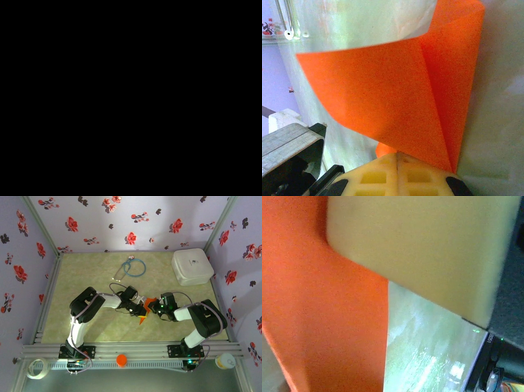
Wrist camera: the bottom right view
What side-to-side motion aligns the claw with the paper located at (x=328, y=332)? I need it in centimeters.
About 2.2 cm to the left, I think.
